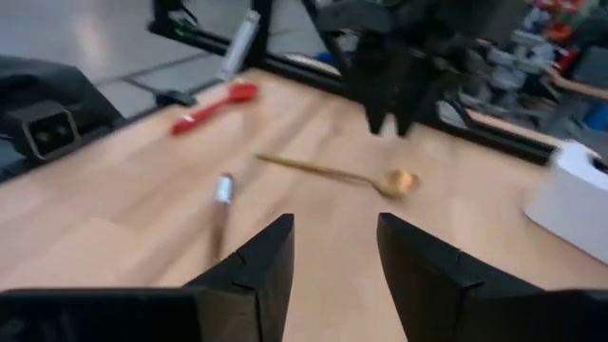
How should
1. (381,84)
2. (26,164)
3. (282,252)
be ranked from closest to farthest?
(282,252) → (381,84) → (26,164)

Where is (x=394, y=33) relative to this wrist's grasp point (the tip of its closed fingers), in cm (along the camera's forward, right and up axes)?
(13.5, 6.0, 12.9)

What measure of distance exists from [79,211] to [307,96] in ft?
1.420

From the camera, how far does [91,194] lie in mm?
299

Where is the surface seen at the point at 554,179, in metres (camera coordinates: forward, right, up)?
(0.357, 0.291, -0.007)

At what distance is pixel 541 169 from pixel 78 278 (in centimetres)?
67.9

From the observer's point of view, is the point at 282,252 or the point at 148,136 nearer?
the point at 282,252

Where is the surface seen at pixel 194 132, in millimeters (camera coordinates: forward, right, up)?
(423, -153, 56)

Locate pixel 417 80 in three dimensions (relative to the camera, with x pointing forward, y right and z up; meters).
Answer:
(0.293, 0.107, 0.089)

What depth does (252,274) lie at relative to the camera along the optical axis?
0.208ft

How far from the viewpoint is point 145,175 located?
0.335m

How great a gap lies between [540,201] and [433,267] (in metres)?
0.404

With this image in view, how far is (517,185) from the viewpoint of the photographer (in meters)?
0.481

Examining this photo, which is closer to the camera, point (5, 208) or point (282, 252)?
point (282, 252)

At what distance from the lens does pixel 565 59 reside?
1.737 meters

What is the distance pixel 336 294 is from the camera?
26.2 cm

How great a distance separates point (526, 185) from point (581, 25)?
1.848 metres

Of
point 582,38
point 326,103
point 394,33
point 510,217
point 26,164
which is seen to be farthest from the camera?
point 582,38

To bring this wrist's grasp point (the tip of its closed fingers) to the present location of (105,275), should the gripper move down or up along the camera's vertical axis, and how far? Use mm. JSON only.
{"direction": "down", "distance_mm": 60}

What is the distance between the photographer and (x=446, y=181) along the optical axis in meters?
0.448

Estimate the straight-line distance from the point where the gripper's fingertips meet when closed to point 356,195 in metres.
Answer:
0.277

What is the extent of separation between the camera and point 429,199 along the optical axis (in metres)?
0.406

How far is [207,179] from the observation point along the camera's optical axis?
351 mm

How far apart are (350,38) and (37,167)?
33.6cm

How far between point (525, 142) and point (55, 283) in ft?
2.326

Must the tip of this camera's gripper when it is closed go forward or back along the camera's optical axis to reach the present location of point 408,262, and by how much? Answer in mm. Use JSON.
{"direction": "back", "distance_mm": 29}

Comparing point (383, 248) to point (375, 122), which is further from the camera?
point (375, 122)
